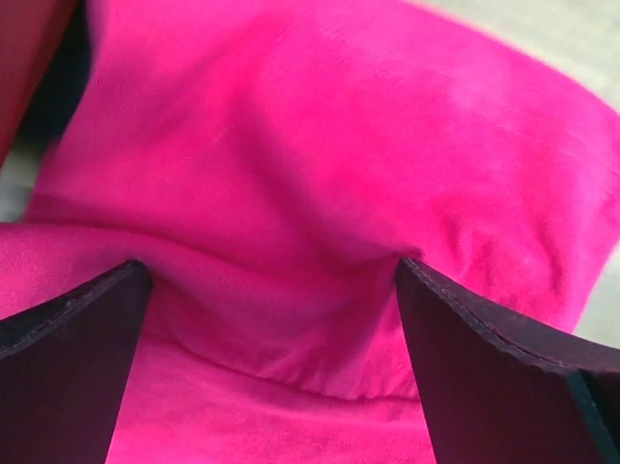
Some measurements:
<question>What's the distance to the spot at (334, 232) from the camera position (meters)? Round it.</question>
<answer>0.14 meters</answer>
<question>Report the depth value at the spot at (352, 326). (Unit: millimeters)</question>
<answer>151 millimeters</answer>
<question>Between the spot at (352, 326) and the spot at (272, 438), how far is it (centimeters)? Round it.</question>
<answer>5 centimeters</answer>
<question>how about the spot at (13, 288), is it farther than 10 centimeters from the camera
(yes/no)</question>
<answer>yes</answer>
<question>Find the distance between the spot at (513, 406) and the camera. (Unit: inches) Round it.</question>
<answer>3 inches</answer>
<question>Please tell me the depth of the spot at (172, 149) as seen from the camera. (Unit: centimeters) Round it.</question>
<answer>13 centimeters</answer>
